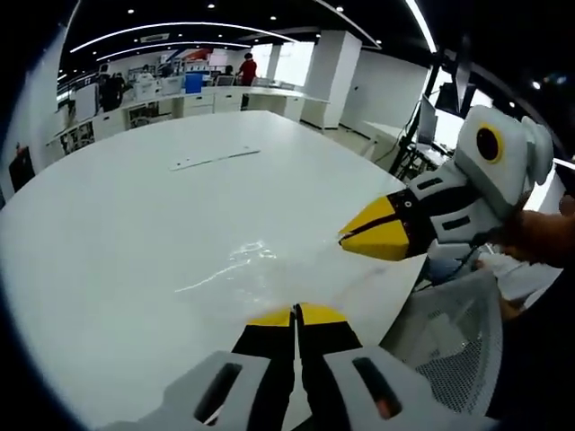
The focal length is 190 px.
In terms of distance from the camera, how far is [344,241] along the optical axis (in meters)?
0.14

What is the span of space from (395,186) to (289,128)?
565 millimetres

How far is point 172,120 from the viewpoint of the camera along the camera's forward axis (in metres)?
0.76

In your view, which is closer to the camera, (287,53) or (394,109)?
(394,109)

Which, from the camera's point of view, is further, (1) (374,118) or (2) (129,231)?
(1) (374,118)

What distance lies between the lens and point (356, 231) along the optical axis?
0.446ft

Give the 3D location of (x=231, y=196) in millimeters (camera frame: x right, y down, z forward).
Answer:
(-133, -42, 399)

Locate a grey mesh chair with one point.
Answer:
(448, 332)

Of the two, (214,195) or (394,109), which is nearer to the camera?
(214,195)

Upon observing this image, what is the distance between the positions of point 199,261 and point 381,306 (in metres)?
0.30

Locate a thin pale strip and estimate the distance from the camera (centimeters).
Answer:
(215, 158), 50.9 centimeters

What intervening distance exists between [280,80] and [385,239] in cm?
579.9

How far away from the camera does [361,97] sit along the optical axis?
384.1 centimetres

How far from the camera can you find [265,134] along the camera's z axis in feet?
2.45

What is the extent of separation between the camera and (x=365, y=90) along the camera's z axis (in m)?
3.69

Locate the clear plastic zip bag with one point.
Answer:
[240, 259]

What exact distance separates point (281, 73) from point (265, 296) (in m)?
5.84

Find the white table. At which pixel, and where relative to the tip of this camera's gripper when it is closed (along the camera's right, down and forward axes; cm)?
[136,224], offset (-30.1, -3.2, 15.3)

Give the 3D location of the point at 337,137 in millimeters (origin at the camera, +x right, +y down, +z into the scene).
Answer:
(901, -1549, 3515)

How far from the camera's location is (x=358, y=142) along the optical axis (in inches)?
145.11

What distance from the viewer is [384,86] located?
333.0 cm
